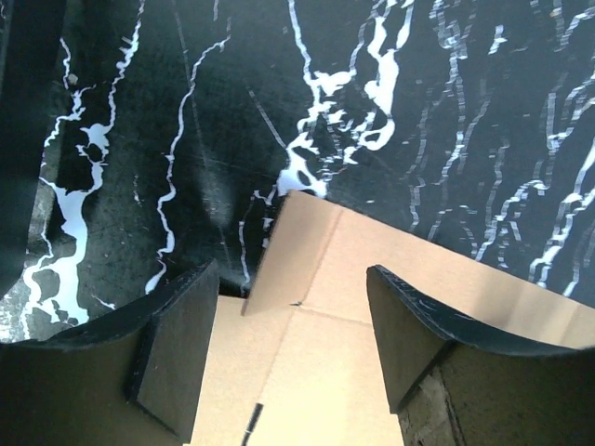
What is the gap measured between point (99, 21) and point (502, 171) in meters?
0.238

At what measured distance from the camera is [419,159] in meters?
0.210

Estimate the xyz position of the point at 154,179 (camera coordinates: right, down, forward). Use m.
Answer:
(-0.063, -0.020, 0.158)

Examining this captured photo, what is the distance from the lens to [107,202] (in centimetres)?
15.3

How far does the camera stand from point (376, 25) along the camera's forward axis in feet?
0.598

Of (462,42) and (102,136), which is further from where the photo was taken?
(462,42)

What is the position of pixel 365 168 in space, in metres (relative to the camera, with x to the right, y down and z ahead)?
(0.036, -0.031, 0.198)

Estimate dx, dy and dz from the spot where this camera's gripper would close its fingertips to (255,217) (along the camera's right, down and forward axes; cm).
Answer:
(-2.0, -2.3, 3.0)

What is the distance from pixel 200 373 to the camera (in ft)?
0.401

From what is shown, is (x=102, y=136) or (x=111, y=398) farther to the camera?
(x=102, y=136)

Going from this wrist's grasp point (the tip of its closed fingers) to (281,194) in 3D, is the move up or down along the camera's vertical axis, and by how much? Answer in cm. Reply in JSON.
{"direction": "up", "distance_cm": 3.5}

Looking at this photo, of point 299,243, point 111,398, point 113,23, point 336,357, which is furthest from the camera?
point 336,357

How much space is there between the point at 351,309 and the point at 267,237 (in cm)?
7.1

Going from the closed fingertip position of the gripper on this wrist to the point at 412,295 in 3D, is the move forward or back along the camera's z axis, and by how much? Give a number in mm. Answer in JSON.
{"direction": "back", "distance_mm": 43}

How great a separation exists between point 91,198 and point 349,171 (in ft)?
0.403

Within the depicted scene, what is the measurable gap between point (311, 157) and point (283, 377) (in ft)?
0.406

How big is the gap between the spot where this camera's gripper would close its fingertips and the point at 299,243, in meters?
0.043

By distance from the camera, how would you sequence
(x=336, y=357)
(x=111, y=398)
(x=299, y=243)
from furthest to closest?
(x=336, y=357), (x=299, y=243), (x=111, y=398)

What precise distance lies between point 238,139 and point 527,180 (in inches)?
8.06

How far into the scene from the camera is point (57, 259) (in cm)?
15.0

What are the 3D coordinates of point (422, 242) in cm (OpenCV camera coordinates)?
(7.6, 1.0, 22.3)

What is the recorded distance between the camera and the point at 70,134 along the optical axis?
142 mm

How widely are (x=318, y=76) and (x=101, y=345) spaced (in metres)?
0.155

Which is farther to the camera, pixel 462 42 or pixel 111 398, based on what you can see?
pixel 462 42

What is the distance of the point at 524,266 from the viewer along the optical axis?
0.882 ft

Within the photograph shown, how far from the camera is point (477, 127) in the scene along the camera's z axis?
0.728 feet

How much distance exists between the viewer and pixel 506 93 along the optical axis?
226mm
